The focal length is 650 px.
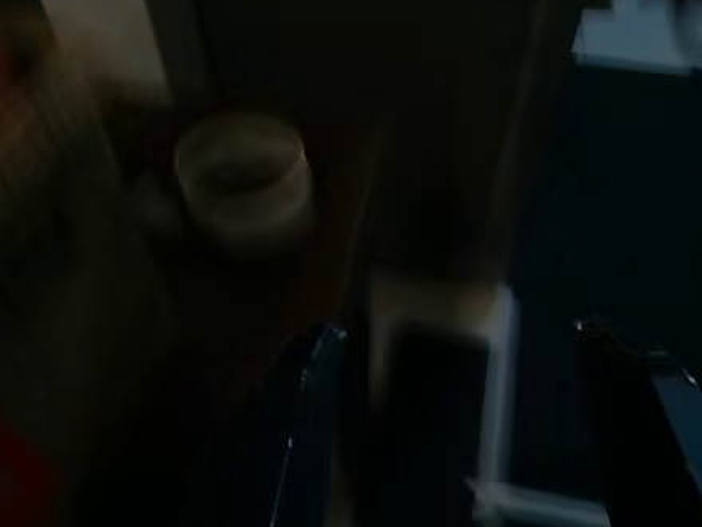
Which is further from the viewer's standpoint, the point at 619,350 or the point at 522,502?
the point at 522,502

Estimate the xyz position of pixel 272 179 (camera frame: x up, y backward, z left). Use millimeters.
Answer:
(61, -474, 57)

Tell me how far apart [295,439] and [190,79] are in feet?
2.952

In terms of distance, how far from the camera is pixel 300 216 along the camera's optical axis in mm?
438

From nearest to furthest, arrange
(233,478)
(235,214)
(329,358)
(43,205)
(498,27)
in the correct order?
(233,478), (329,358), (43,205), (235,214), (498,27)

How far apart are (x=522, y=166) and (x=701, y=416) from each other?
92.3cm

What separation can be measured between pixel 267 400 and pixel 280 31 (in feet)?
2.842

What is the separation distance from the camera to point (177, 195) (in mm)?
442

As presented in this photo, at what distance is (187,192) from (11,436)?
21.6 centimetres

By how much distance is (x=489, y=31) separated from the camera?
2.695 ft

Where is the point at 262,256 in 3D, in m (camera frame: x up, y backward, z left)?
(0.005, -0.429, 0.058)

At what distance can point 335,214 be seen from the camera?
1.472ft

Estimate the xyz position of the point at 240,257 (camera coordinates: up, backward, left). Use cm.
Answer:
(0.4, -42.9, 7.2)

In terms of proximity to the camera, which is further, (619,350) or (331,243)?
(331,243)

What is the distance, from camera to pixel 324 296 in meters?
0.407

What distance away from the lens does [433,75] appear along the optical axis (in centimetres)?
88.0

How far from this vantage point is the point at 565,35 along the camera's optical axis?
811 mm

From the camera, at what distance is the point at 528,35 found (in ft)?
2.684

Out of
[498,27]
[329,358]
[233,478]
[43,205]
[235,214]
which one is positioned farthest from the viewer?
[498,27]

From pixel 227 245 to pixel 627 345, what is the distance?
35.8 centimetres

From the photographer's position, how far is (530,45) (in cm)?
82.6

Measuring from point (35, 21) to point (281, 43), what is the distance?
67.8 cm

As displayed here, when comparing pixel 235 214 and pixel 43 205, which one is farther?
pixel 235 214
